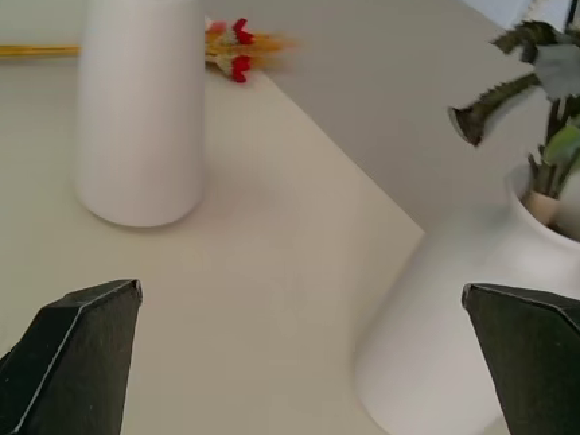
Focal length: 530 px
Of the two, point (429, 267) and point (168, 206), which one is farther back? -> Point (168, 206), by depth.
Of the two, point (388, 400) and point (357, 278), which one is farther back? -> Point (357, 278), by depth.
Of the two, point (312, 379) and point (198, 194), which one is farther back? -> Point (198, 194), by depth.
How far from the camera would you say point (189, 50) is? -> Around 10.8 inches.
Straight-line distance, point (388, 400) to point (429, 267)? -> Roughly 3.0 inches in a straight line.
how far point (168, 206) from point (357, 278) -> approx 5.1 inches
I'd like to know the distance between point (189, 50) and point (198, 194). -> It's about 4.0 inches.
